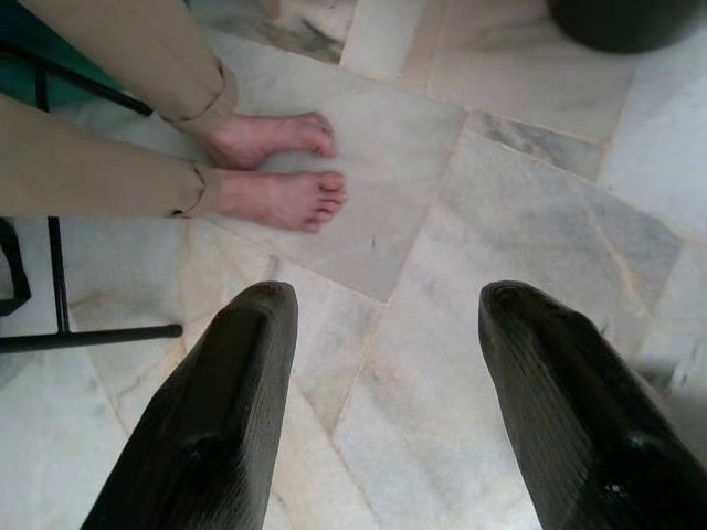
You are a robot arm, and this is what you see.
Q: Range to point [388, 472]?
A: 24.5 inches
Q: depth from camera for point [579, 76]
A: 24.2 inches
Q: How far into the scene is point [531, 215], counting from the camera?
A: 24.0 inches
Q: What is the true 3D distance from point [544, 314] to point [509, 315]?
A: 0.3 inches
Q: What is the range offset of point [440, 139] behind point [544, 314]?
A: 22.8 inches
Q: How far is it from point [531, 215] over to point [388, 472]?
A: 15.9 inches
